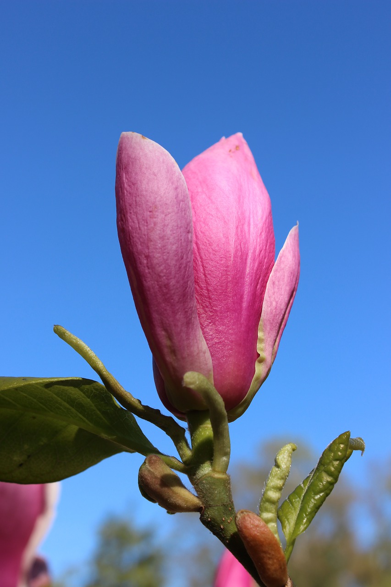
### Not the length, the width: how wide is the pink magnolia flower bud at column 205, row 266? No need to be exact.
0.04 m wide.

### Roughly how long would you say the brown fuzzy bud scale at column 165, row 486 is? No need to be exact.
It's 0.02 m long.

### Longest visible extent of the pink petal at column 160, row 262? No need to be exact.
That's around 0.07 m.

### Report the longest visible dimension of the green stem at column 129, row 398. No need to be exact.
It's 0.05 m long.

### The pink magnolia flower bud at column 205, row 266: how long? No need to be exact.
I'd say 0.07 m.

